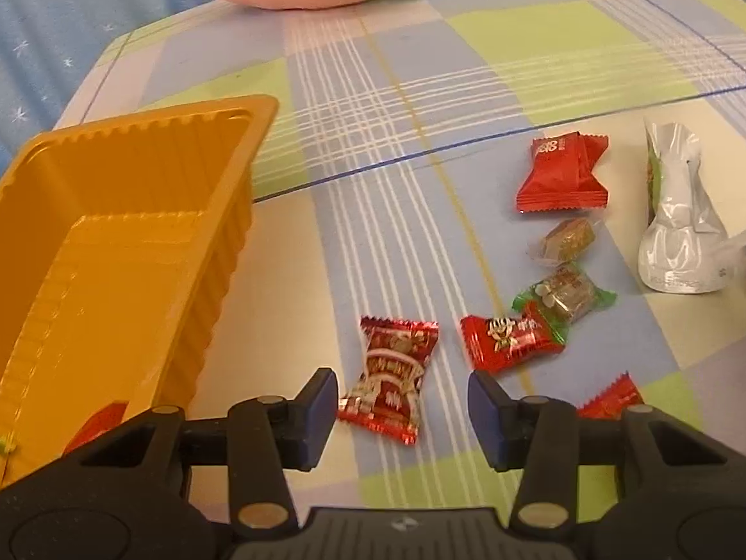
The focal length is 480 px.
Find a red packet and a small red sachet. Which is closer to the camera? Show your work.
Red packet: at (499, 344), depth ≈ 19.5 cm
Small red sachet: at (560, 181), depth ≈ 23.6 cm
Compare the depths: 19.5 < 23.6
Closer to the camera: red packet
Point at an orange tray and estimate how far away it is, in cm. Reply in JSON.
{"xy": [82, 288], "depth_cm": 25.9}
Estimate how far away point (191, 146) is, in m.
0.25
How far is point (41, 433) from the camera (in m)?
0.20
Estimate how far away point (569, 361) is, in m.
0.20
